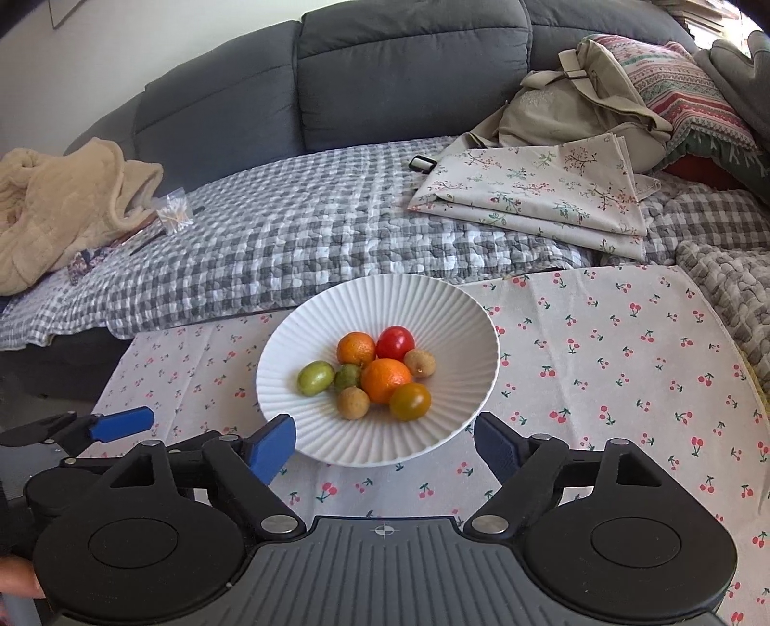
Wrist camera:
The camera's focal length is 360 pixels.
Input: Distance between the beige blanket @ (105, 201) and the white ribbed plate @ (447, 322) please
A rough figure will do. Say it as you would aloud.
Output: One hundred five centimetres.
Input: In the real world, how wide is the white ribbed plate @ (447, 322)? A rough figure will do. Say it as you would aloud.
Output: Twenty-one centimetres.
Input: When you look at this photo, can you tell me which of the two, the white ribbed plate @ (447, 322) or the beige blanket @ (105, 201), is positioned farther away from the camera that took it?
Output: The beige blanket.
